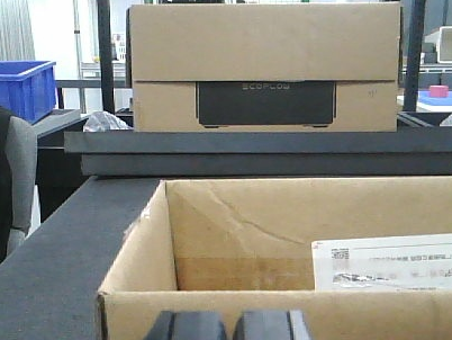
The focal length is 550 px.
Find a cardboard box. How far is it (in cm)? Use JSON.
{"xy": [289, 66], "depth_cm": 97.0}
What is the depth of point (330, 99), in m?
0.991
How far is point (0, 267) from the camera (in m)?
0.624
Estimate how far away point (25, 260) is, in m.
0.643
